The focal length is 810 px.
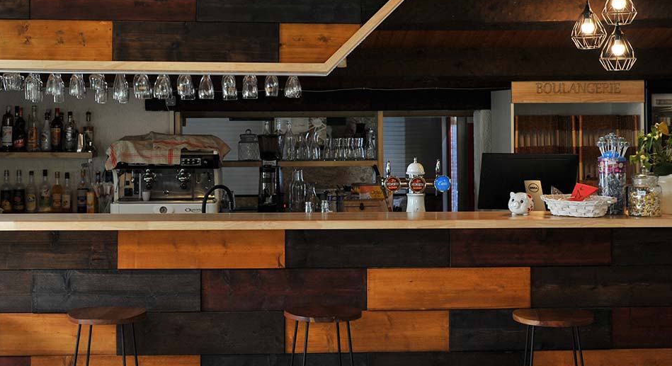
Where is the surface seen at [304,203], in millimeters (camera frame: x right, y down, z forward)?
(-297, 189, 7510)

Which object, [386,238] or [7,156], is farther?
[7,156]

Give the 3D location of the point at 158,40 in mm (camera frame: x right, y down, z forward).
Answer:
(-894, -716, 4028)

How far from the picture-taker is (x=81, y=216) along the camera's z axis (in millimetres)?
4217

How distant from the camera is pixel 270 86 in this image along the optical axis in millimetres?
4171

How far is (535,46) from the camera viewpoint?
7043mm

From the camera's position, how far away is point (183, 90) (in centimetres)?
414

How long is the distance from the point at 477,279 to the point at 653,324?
0.95 meters

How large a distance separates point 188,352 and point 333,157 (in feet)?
12.3

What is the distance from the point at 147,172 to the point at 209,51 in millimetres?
3124

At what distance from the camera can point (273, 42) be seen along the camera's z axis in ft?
13.4

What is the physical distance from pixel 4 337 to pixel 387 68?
404 centimetres

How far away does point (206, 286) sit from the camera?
4105 mm

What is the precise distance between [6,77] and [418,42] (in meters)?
3.69

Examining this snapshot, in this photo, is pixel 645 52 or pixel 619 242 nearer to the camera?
pixel 619 242

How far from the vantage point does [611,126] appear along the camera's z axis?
292 inches

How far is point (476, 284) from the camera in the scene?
13.7 feet

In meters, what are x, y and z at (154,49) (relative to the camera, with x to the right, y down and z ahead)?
(-0.91, -0.67, 4.03)

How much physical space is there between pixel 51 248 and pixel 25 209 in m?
3.38

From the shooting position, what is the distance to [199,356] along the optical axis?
411cm

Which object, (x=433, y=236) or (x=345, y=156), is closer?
(x=433, y=236)
